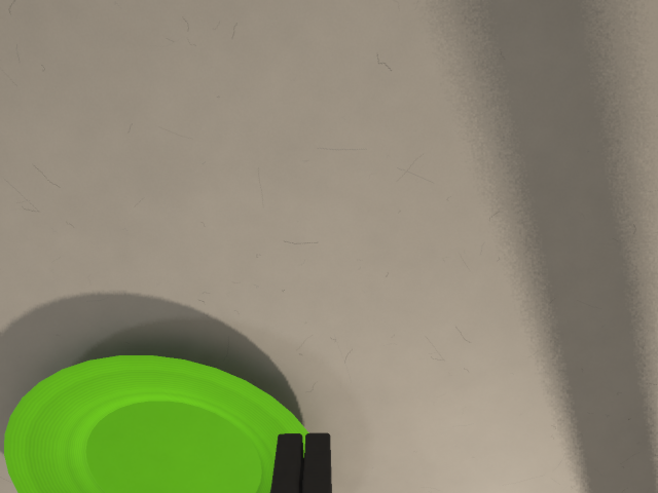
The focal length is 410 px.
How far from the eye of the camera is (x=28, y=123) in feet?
0.629

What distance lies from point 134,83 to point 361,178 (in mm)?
111

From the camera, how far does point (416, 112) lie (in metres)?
0.188

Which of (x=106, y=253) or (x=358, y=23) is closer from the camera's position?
(x=358, y=23)

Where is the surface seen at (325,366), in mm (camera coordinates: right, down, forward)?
(-2, 72, 247)

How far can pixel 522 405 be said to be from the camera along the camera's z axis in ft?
0.845

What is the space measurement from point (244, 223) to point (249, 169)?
0.028m

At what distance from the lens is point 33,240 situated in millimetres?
216

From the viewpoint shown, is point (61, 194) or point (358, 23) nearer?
point (358, 23)

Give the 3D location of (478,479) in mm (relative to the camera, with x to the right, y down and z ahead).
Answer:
(103, 161, 285)

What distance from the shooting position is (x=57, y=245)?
217 mm

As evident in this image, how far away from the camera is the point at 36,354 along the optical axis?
246 millimetres

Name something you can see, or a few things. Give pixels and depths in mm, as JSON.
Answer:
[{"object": "plate", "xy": [145, 430], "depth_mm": 265}]

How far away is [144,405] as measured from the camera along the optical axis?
10.08 inches

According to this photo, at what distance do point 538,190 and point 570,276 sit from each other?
0.179ft

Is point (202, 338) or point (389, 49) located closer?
point (389, 49)

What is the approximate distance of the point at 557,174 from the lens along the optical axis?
7.81 inches

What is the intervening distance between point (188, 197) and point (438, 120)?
12.5 centimetres
